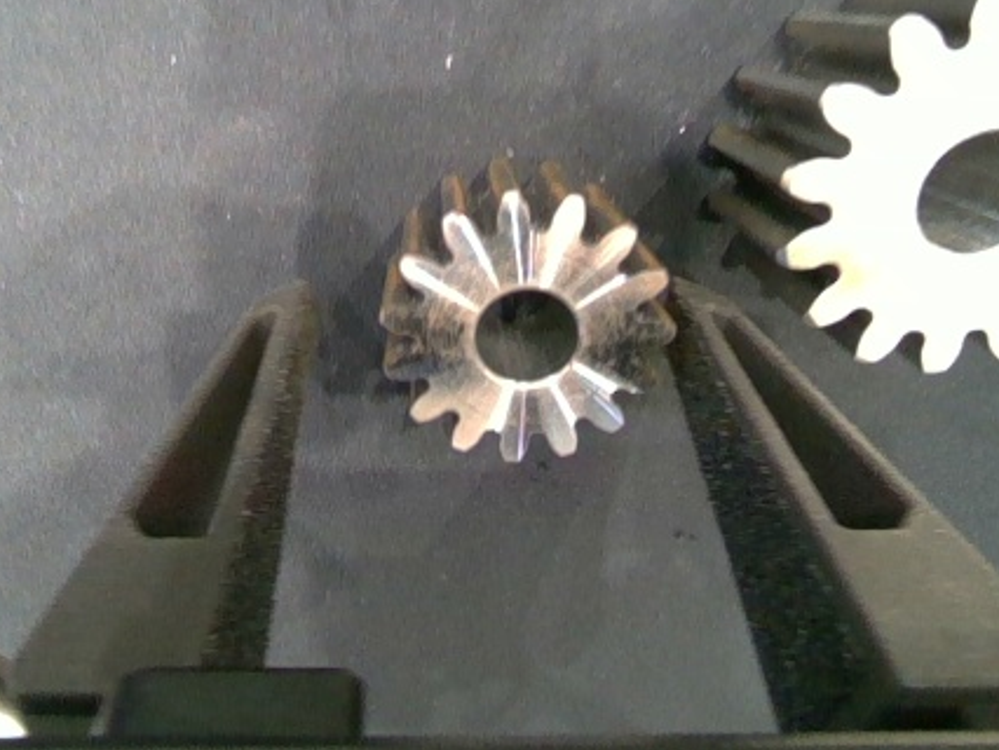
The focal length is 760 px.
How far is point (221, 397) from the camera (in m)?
0.10
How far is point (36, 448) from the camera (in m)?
0.15
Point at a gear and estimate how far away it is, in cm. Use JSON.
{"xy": [528, 329], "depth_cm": 11.3}
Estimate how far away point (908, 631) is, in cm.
6.6
